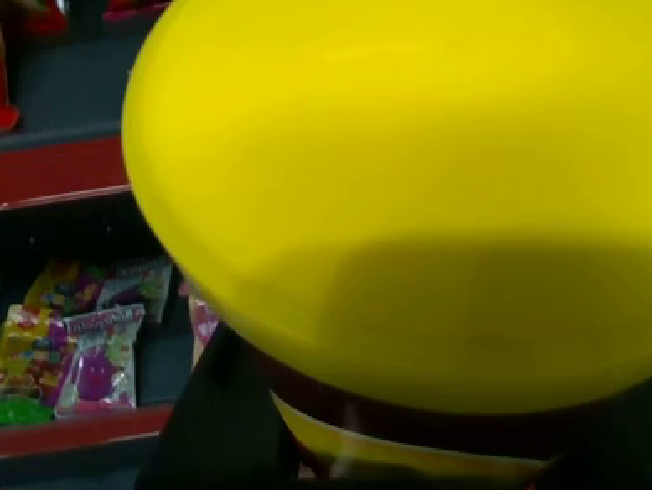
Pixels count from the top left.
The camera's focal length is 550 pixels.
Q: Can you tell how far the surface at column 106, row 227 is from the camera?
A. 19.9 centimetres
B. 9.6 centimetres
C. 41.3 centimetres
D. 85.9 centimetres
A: D
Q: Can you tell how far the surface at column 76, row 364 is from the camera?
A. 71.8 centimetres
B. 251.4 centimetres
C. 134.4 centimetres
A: A
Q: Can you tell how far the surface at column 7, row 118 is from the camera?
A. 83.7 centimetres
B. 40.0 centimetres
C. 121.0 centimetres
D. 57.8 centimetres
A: B
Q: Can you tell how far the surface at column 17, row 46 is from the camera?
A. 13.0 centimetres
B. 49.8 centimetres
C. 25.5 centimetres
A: B
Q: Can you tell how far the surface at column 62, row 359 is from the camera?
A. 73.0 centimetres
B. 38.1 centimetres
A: A
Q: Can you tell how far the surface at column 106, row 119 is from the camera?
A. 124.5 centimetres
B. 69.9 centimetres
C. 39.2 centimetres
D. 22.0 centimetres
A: C
